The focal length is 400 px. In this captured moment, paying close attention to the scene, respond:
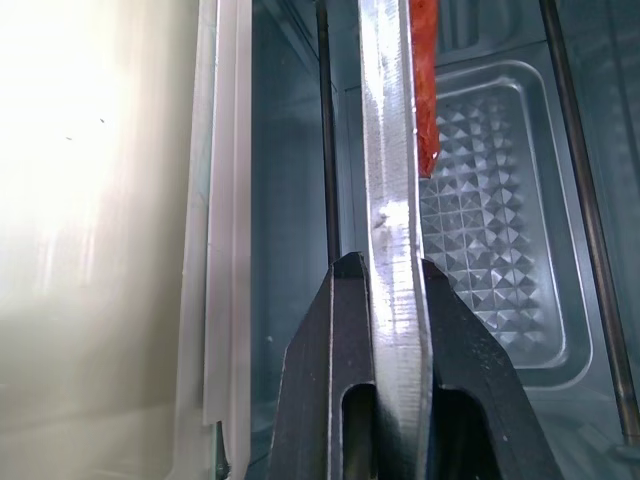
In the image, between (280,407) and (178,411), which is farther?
(178,411)

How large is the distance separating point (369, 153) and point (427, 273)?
0.99 inches

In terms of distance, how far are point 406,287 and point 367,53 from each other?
42mm

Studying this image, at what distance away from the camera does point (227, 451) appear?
0.369 ft

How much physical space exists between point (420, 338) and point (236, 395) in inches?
2.95

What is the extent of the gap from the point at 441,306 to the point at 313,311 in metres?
0.022

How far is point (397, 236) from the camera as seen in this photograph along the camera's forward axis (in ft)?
0.207

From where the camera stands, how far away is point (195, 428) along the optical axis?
11.0 centimetres

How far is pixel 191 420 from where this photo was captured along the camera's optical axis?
10.9 cm

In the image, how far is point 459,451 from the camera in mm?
57

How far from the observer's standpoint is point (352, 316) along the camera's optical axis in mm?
68

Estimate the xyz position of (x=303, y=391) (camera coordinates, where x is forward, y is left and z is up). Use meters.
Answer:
(0.058, 0.002, -0.022)

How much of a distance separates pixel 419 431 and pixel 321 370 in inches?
0.66

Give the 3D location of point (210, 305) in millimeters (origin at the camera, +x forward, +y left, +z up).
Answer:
(111, 30, -18)

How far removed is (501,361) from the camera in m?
0.061

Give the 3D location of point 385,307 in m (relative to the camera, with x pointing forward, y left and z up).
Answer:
(0.062, -0.011, -0.011)

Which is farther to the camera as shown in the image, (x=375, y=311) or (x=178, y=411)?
(x=178, y=411)

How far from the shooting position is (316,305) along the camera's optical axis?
7.1 centimetres

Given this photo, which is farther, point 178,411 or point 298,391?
point 178,411

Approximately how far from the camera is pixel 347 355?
0.062 meters

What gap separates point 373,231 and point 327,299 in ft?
0.052
